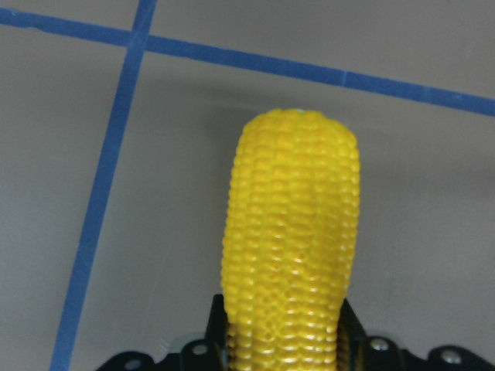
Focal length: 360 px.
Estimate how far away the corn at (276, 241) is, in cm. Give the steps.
True span ≈ 5.0 cm
Edge pixels: (224, 236), (354, 249)
Span in the image = √((354 - 224)² + (249 - 236)²) = 131 px
Distance from the camera = focal length × true span / span in the image = 360 × 5.0 / 131 = 13.7 cm
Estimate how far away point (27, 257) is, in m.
0.188
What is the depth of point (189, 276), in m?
0.187
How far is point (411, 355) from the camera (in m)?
0.112
